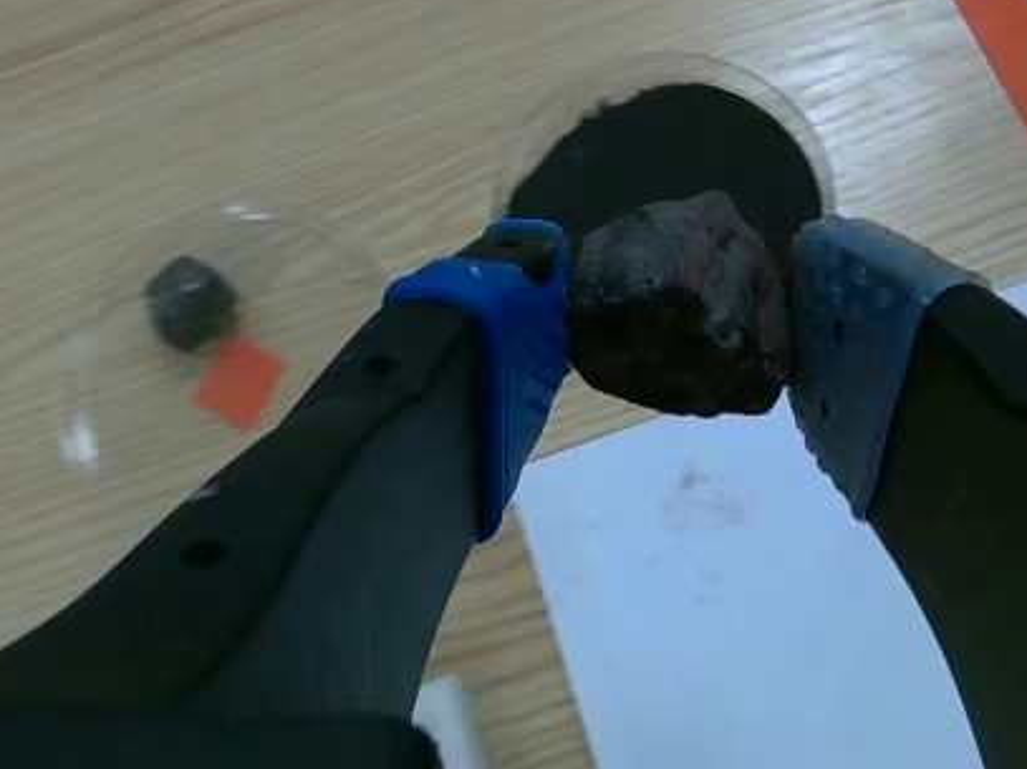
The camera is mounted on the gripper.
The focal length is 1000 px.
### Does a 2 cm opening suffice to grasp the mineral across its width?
no

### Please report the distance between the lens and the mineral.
approx. 12.9 cm

